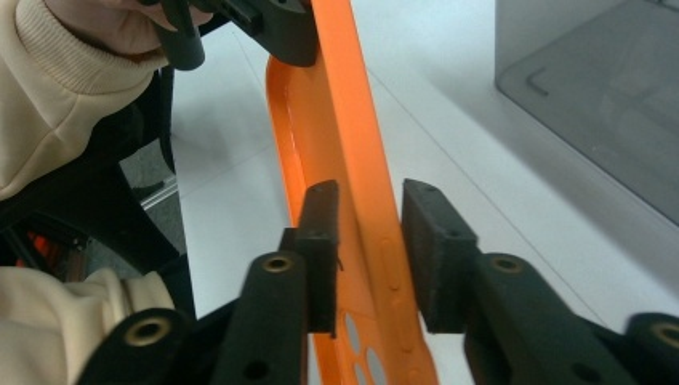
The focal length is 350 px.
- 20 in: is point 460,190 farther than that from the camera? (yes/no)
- No.
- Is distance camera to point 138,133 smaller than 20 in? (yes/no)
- Yes.
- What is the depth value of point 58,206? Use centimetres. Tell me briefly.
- Looking through the camera, point 58,206 is about 39.4 cm away.
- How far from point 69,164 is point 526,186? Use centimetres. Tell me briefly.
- Measured in 3D, the distance from point 526,186 to point 69,164 is 40.8 cm.
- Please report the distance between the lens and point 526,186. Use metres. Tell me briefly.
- The camera is separated from point 526,186 by 0.208 m.
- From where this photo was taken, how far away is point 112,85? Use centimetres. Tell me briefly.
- In camera coordinates, point 112,85 has a depth of 24.9 cm.
